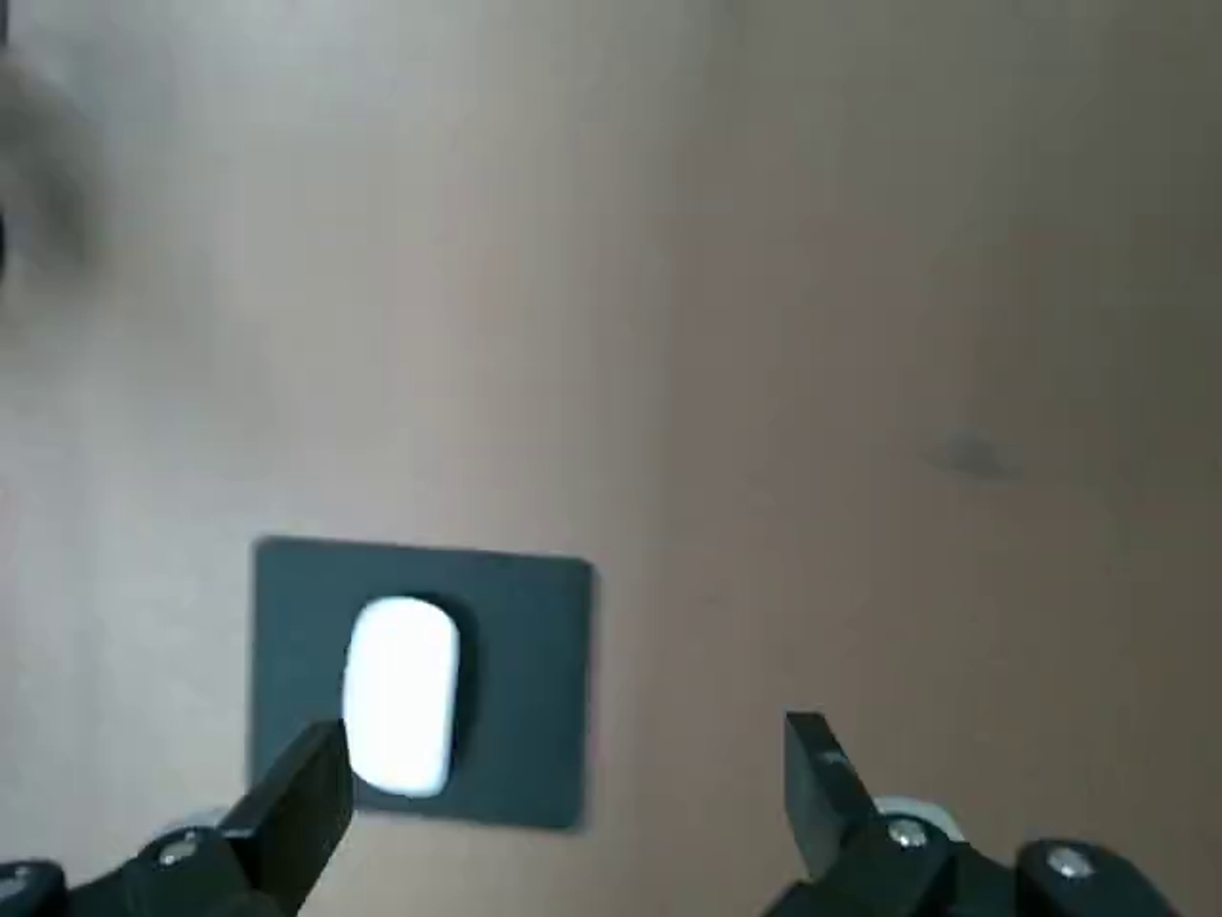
Prompt: What's the grasp width for the mouse in mm? A rough figure will do. Don't use digits.
Response: Sixty-eight millimetres.

Prompt: If you measured the mouse with a tape, what would you get along its longest side in mm? A rough figure will do. Don't use digits.
Response: One hundred fifteen millimetres.

